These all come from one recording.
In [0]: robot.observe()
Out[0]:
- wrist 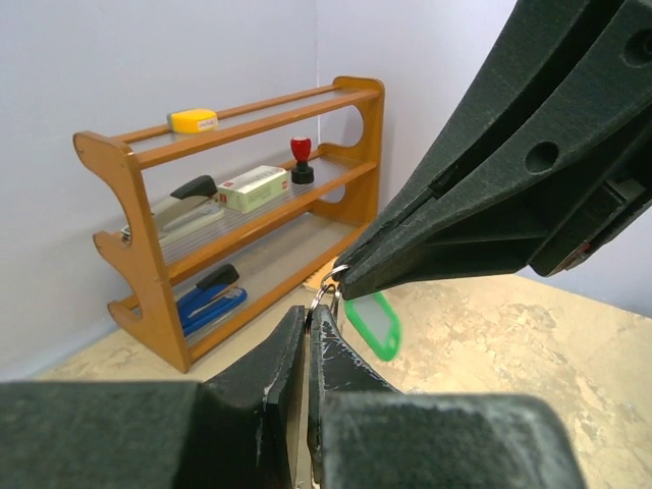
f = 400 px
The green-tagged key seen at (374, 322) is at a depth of 0.17 meters.
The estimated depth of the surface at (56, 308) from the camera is 0.55 meters.
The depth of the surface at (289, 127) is 0.81 meters.
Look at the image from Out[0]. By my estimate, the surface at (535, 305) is 0.64 meters from the camera.
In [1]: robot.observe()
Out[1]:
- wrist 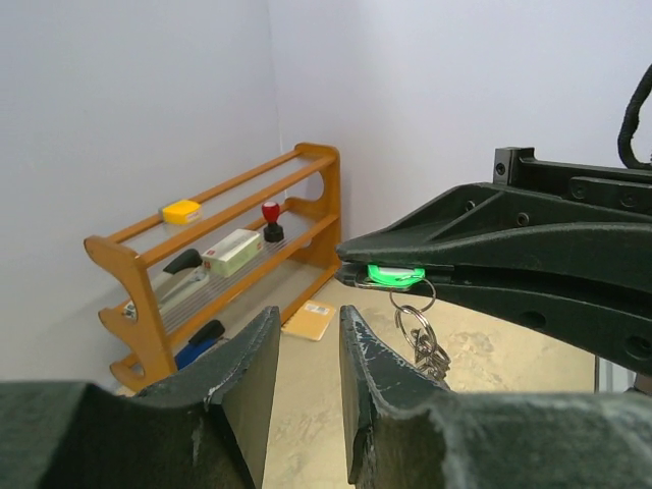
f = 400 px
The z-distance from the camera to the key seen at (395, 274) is 0.16 meters.
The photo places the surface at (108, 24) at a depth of 0.57 meters.
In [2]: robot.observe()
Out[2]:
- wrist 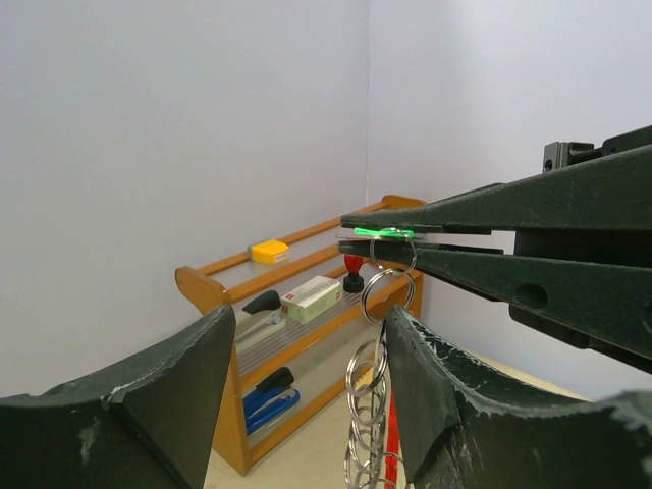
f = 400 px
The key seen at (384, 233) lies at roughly 0.15 meters from the camera.
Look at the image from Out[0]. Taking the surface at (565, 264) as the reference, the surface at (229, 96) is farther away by 0.53 meters.
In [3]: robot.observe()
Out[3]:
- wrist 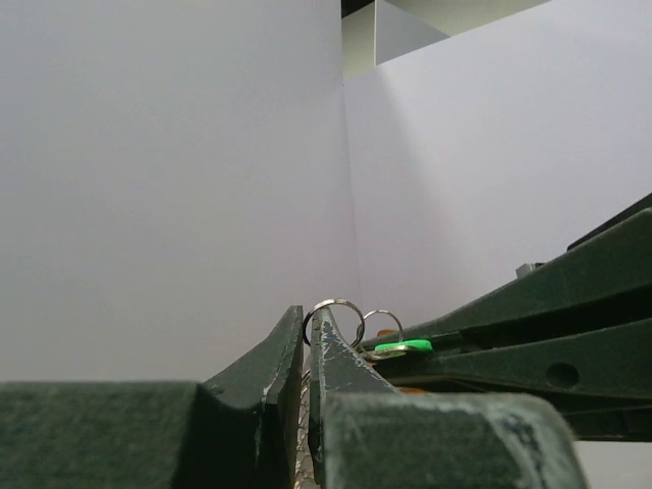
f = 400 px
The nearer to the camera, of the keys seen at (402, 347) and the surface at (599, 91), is the keys seen at (402, 347).
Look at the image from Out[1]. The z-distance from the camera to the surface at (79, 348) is 0.64 meters.
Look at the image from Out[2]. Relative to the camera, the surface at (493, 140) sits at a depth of 0.73 meters.
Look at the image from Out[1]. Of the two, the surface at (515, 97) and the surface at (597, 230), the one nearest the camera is the surface at (597, 230).
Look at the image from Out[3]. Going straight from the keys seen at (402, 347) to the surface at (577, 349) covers 0.06 meters.
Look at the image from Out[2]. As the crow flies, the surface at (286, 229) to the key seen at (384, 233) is 0.65 meters.
